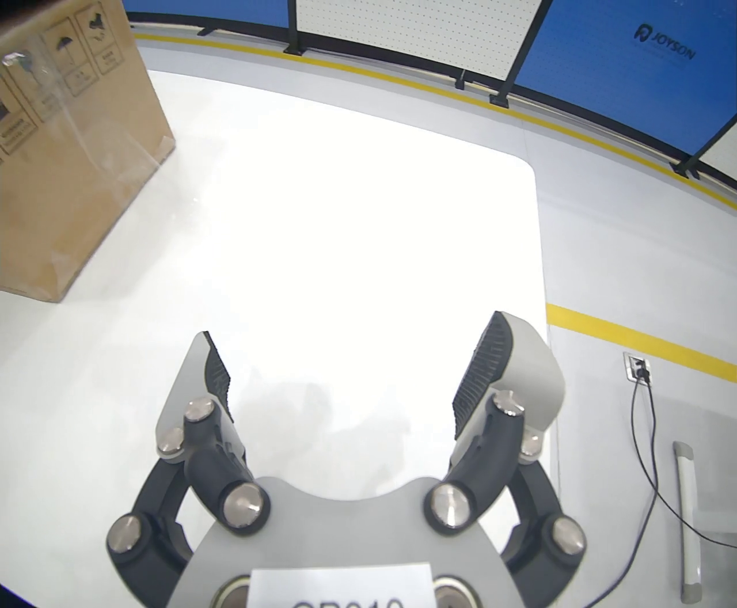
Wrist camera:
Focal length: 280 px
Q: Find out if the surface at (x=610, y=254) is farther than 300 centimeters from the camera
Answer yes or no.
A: No.
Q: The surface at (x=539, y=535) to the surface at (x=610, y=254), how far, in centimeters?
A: About 167.9 centimeters.
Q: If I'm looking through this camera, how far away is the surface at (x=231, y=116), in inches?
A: About 14.3 inches.
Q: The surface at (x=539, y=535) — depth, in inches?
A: About 2.6 inches.
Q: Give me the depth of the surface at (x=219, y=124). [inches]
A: About 14.0 inches.
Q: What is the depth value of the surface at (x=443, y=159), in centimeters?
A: About 36.8 centimeters.
